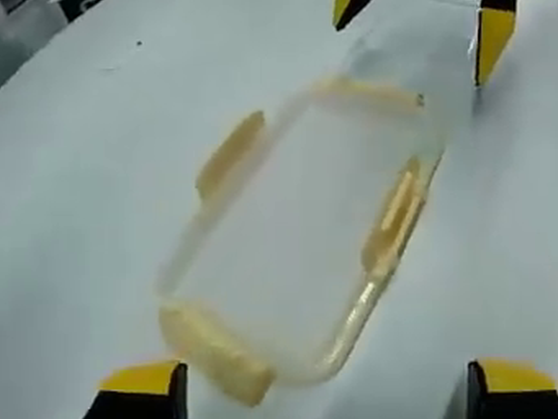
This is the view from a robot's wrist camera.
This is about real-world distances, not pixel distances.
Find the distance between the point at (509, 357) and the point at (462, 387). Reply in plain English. Somewhere around 2.5 cm.
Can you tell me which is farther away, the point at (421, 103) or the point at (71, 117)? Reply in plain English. The point at (71, 117) is farther.
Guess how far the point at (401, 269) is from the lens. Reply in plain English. The camera is 15.5 cm from the point at (401, 269).
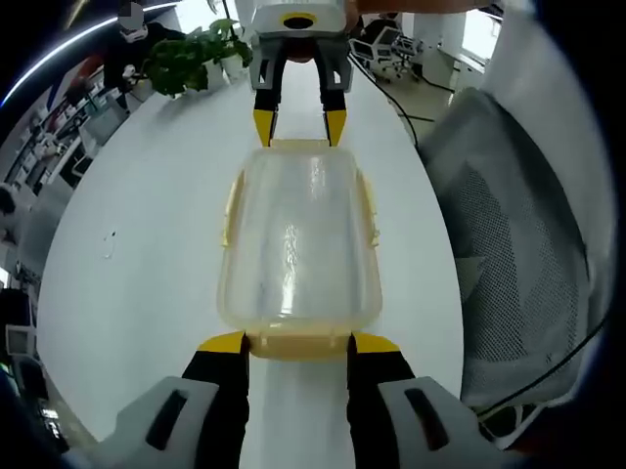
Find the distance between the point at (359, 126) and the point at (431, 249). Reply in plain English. Somewhere around 27.0 cm.
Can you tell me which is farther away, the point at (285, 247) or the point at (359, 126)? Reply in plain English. The point at (359, 126) is farther.
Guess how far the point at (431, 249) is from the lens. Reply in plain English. The camera is 23.0 cm from the point at (431, 249).
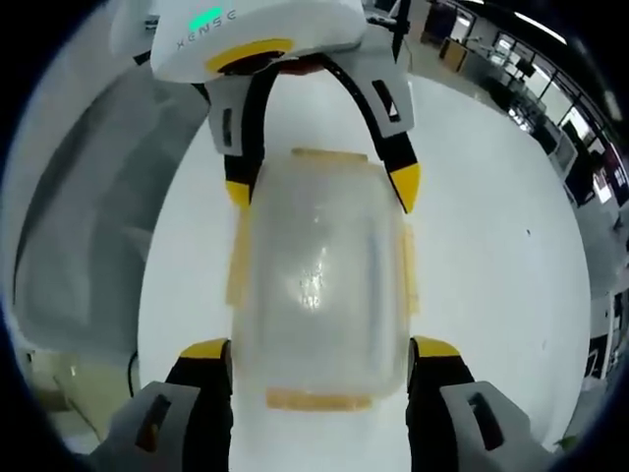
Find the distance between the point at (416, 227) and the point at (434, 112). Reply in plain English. Somewhere around 30.9 cm.
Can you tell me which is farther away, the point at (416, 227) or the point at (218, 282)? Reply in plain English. The point at (416, 227) is farther.
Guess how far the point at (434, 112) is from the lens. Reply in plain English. The camera is 32.7 cm from the point at (434, 112).
